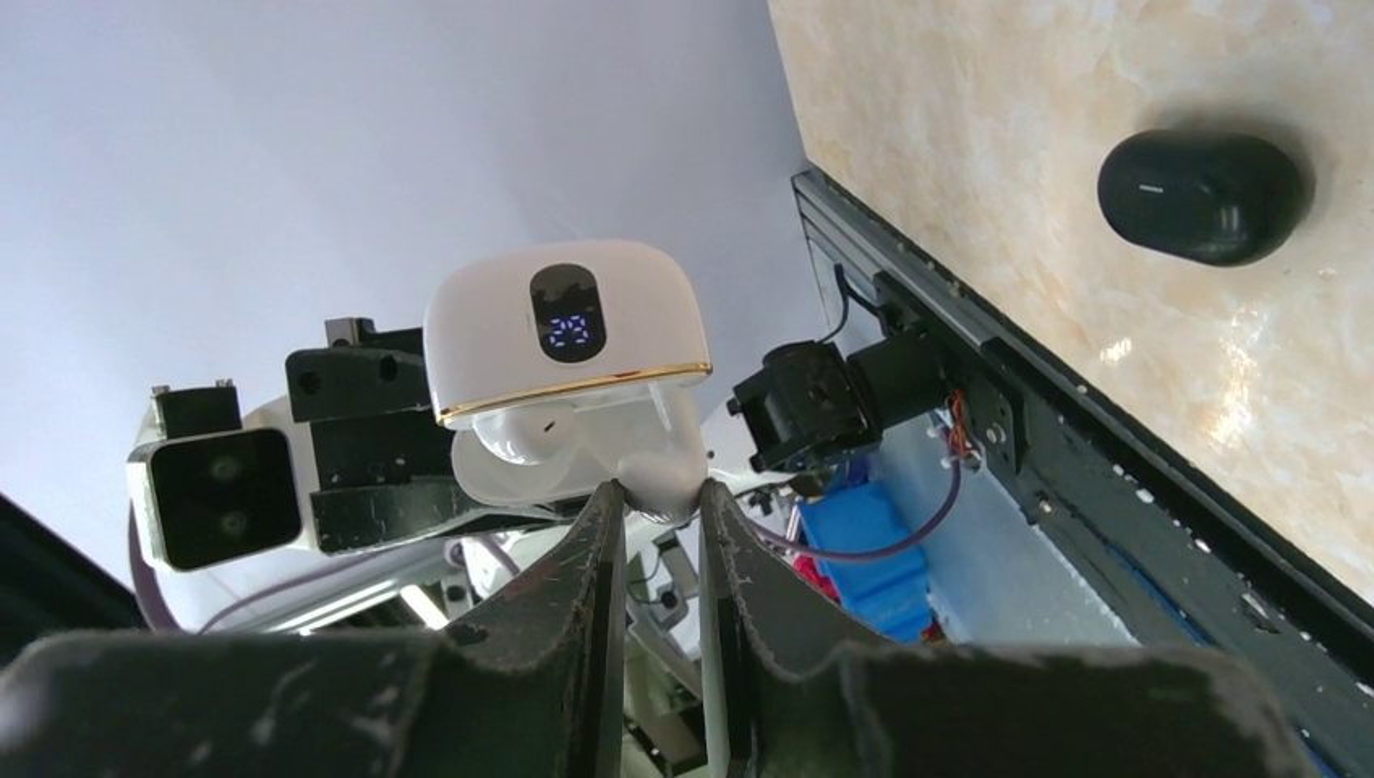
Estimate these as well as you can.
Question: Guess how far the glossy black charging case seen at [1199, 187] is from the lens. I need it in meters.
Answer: Depth: 0.204 meters.

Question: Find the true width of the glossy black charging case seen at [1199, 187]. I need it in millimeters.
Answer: Something like 38 millimeters.

